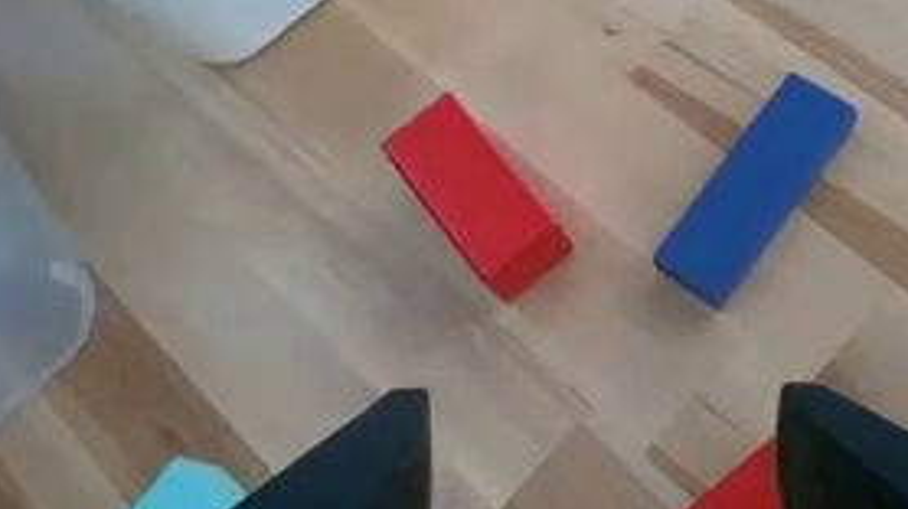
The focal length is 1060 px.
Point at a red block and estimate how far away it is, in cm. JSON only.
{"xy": [491, 216], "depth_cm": 32.9}
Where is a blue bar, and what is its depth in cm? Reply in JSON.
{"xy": [798, 132], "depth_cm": 33.1}
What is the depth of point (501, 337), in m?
0.348
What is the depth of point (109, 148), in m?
0.407
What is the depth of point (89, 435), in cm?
37.2
